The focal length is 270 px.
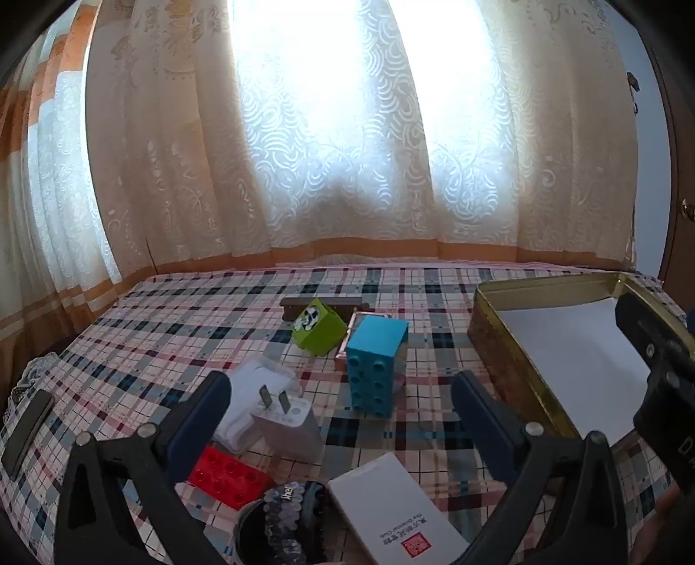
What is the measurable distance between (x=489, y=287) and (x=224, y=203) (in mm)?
409

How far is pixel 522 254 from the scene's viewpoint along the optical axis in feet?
1.23

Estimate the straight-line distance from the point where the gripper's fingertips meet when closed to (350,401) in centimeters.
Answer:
8.2

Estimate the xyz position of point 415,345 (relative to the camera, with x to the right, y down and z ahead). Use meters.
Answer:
(0.073, 0.046, 0.248)

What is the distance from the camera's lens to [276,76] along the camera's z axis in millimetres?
286

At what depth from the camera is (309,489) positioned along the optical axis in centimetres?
11.4

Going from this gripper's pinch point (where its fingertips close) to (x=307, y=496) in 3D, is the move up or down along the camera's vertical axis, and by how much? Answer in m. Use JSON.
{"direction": "down", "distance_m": 0.068}

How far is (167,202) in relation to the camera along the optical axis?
1.359 ft

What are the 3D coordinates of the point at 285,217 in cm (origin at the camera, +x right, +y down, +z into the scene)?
(-8.7, -12.8, 40.4)

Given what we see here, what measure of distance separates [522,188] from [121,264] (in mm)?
831

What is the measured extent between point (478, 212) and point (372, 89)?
0.24 meters

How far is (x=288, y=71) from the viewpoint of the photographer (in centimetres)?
29.0

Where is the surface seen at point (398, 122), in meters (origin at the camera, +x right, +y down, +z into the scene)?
(0.079, -0.236, 0.295)

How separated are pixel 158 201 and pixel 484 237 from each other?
0.60m

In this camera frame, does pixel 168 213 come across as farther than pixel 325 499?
Yes

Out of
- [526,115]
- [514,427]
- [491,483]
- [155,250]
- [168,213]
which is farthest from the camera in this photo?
[155,250]

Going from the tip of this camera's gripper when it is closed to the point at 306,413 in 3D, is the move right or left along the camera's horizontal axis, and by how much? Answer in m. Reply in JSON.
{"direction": "left", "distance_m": 0.019}

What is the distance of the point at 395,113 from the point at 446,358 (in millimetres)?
310

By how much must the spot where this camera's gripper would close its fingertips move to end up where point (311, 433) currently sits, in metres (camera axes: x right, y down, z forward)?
(-0.017, 0.046, 0.013)

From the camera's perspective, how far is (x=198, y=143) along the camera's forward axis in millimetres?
352

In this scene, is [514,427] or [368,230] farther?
[368,230]

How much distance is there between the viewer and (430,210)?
1.212 ft

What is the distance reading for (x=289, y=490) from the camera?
11.0cm

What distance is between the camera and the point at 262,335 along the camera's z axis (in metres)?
0.29

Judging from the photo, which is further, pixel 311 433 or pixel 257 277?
pixel 257 277

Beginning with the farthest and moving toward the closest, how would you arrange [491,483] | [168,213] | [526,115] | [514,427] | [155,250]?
[155,250] → [168,213] → [526,115] → [491,483] → [514,427]

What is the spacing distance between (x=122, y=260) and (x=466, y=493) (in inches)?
28.44
